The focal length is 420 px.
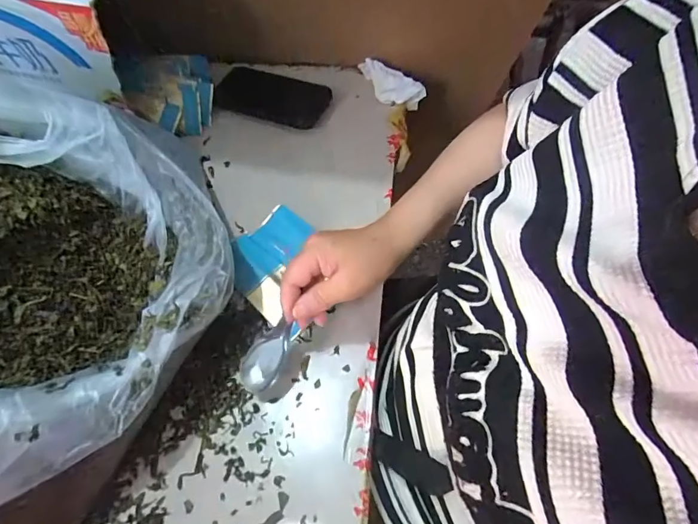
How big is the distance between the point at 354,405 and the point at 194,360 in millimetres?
162

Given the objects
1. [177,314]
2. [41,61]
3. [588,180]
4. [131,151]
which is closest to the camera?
[588,180]

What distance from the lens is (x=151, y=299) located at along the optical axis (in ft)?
1.285

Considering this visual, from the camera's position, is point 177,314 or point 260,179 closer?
point 177,314

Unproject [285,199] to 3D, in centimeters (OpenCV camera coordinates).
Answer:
(-8.0, -7.9, 53.5)

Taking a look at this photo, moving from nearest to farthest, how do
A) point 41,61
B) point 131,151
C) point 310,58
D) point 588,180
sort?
1. point 588,180
2. point 131,151
3. point 41,61
4. point 310,58

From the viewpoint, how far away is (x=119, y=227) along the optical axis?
398mm

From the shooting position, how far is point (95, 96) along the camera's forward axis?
1.634 feet

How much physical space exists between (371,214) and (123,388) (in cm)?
32.8

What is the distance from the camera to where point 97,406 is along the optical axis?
0.313m

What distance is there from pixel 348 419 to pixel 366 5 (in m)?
0.493

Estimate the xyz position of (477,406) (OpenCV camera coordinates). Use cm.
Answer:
(7.4, 8.3, 24.4)

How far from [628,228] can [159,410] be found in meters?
0.401

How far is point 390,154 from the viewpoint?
54.6 cm

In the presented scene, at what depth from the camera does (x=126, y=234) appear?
0.401 metres

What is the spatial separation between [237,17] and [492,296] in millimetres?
451

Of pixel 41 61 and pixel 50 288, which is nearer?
pixel 50 288

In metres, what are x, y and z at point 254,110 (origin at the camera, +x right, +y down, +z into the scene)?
(-0.132, -0.210, 0.587)

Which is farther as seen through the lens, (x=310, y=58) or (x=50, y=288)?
(x=310, y=58)

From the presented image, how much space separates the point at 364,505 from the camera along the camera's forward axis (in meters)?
0.363

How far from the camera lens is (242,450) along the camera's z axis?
1.262ft

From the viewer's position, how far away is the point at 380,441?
39.9 cm

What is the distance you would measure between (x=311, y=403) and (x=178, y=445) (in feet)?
0.411
